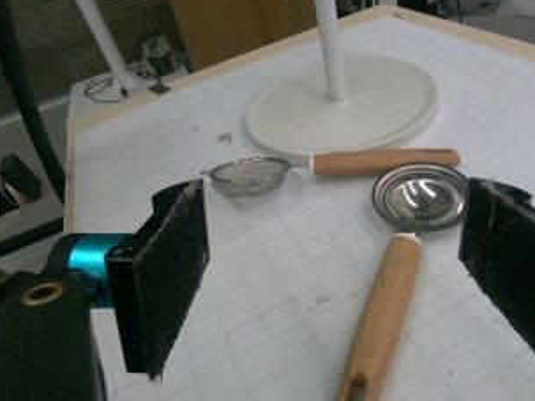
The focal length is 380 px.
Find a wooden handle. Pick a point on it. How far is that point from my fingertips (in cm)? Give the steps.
Where the fingertips would meet: at (325, 217), depth ≈ 11.2 cm
Wooden handle: at (355, 163), depth ≈ 31.2 cm
Ahead = object depth − fingertip depth = 31.2 − 11.2 = 20.0 cm
Right of the fingertips ≈ 4.1 cm
Down from the fingertips ≈ -2.9 cm
Straight-line distance = √(ahead² + right² + down²) = √(20.0² + 4.1² + (-2.9)²) = 20.6 cm
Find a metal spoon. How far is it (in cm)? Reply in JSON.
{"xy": [421, 191], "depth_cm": 28.3}
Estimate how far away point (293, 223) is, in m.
0.302
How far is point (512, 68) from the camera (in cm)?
41.4
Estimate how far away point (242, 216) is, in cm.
32.1
